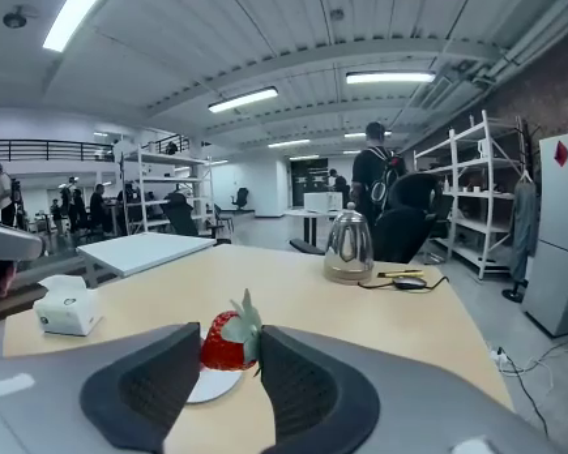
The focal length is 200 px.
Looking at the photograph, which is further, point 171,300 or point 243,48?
point 243,48

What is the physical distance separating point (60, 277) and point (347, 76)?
3146mm

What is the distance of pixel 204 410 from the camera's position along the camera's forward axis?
18.9 cm

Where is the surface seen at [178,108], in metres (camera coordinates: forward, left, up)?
(3.189, 1.971, 2.391)

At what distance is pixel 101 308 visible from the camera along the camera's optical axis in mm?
323

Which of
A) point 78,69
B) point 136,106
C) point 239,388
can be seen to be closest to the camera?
point 239,388

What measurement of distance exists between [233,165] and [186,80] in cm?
305.2

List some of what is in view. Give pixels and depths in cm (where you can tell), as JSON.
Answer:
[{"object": "plate", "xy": [210, 388], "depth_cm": 21.9}, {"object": "strawberry", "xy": [221, 350]}]

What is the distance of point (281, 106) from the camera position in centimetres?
384.0

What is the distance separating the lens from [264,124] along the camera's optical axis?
14.561 feet

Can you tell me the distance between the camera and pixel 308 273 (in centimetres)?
68.4

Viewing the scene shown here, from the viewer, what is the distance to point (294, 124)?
15.551 feet

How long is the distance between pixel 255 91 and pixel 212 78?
71.4 centimetres

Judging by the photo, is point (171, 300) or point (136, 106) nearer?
point (171, 300)

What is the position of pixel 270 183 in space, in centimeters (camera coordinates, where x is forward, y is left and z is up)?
(519.5, 32.2, 115.8)

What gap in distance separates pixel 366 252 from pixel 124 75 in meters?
3.374

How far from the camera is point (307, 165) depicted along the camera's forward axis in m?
5.263

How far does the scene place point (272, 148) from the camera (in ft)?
16.472
